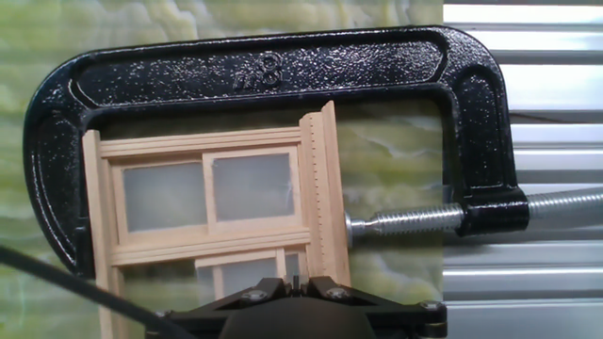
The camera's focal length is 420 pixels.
depth of the spot at (538, 40): 280 millimeters
the spot at (538, 40) to the spot at (203, 207) dist: 241 millimeters
true distance the spot at (511, 299) to the spot at (451, 27): 178 millimeters
the spot at (164, 285) z distance from camera: 268 millimeters
camera depth of the spot at (203, 207): 260 millimeters
the spot at (451, 27) depth: 266 millimeters
